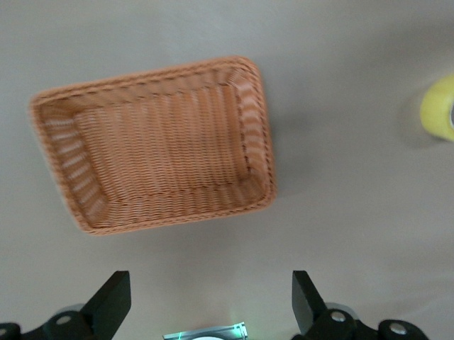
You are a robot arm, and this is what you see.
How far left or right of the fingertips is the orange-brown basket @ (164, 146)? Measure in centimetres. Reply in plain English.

That's 10.1 cm left.

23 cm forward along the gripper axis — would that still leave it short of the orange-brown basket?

Yes

